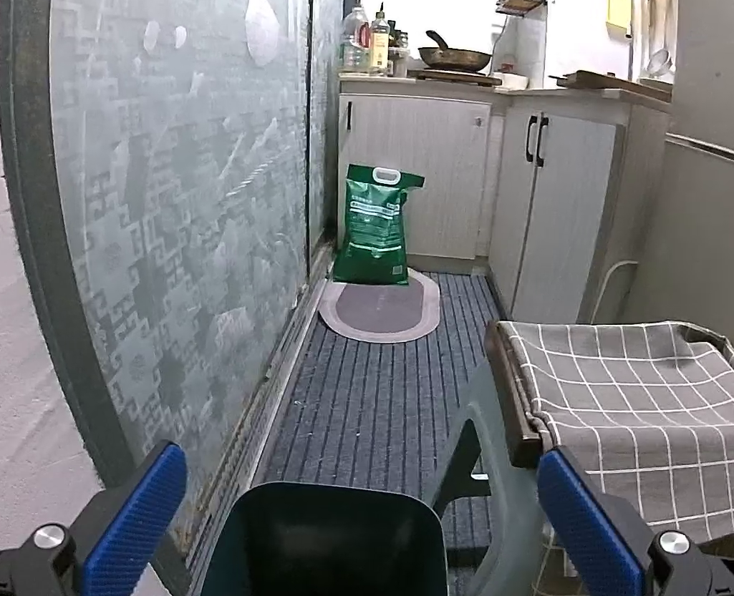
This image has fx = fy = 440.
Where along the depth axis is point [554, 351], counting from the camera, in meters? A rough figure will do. It's about 0.40 meters away.
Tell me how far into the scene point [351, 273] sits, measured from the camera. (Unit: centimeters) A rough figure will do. I'd estimate 157 centimeters.
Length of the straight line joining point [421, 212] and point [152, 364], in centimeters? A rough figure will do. I get 133 centimeters.
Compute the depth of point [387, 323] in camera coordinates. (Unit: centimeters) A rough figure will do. It's roughly 135 centimeters from the lens.
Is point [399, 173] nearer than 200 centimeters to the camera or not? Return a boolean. True
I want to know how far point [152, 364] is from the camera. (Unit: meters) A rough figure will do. I'd say 0.43 meters.
